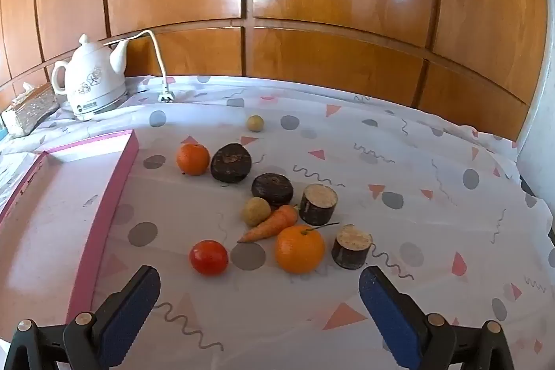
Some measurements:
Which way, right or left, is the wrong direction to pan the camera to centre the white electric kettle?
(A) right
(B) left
A

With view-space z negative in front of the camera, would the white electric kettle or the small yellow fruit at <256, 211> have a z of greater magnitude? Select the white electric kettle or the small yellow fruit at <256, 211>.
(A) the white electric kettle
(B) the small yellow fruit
A

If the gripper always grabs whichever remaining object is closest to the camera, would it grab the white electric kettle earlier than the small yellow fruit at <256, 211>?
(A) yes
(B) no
B

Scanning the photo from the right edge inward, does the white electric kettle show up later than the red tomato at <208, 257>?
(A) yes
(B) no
A

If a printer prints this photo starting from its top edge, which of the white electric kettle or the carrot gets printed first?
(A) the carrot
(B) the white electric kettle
B

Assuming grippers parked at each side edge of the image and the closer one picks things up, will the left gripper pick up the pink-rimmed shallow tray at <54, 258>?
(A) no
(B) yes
B

